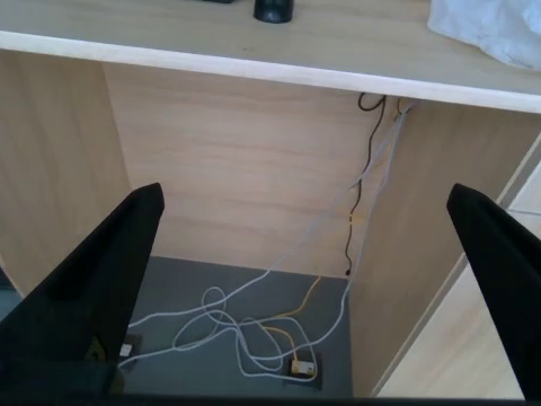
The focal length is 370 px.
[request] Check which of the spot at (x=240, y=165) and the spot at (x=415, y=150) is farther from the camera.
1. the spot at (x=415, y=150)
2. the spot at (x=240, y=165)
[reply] 2
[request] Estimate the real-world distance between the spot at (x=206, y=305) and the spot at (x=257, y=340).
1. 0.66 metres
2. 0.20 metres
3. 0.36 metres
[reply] 2
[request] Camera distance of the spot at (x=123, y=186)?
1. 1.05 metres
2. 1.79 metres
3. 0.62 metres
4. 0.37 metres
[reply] 1
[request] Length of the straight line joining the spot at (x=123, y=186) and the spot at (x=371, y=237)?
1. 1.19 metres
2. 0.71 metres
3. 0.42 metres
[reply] 2
